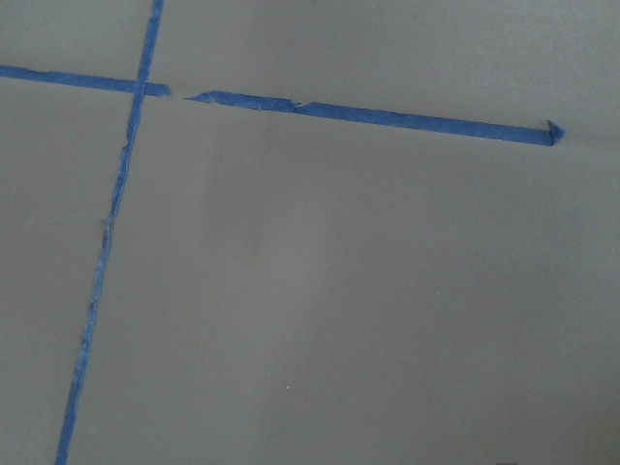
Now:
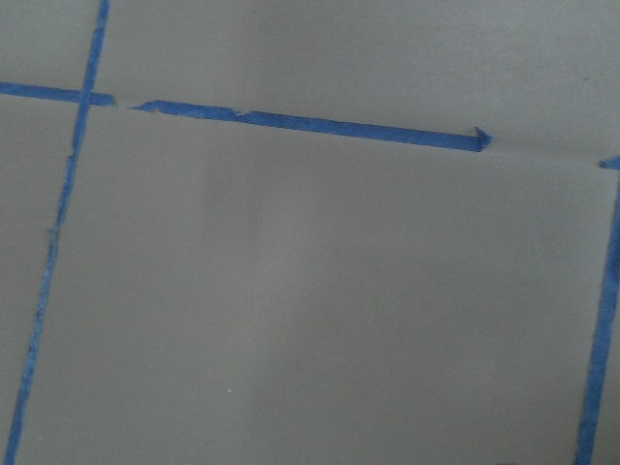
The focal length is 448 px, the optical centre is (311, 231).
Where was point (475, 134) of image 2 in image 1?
[546, 127]
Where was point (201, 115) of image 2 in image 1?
[259, 107]
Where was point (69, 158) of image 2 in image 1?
[123, 149]
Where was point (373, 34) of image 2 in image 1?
[439, 24]
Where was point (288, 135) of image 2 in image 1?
[349, 127]
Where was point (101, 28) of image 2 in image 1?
[156, 17]
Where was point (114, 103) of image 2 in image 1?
[169, 93]
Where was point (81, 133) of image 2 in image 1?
[136, 124]
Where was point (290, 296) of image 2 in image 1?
[350, 292]
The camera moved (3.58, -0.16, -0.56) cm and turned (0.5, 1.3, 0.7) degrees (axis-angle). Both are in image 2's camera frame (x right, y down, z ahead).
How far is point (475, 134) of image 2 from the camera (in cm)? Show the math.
In image 1: (546, 127)
Lens distortion: small
With the camera's turn undone = (546, 127) rotated by (-0.5, -1.3, -0.7) degrees = (531, 130)
Parallax in x = 531 - 475 = 56 px
Pixels from centre = 531 - 311 = 220 px
Depth = (focal length * move right - pixels from centre * move ahead) / parallax = (448 * 3.58 - 220 * (-0.56)) / 56 = (1603.84 - (-123.2)) / 56 = 1727.04 / 56 = 30.8 cm
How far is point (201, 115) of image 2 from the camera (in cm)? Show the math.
In image 1: (259, 107)
Lens distortion: small
With the camera's turn undone = (259, 107) rotated by (-0.5, -1.3, -0.7) degrees = (247, 112)
Parallax in x = 247 - 201 = 46 px
Pixels from centre = 247 - 311 = -64 px
Depth = (focal length * move right - pixels from centre * move ahead) / parallax = (448 * 3.58 - (-64) * (-0.56)) / 46 = (1603.84 - 35.84) / 46 = 1568 / 46 = 34.1 cm
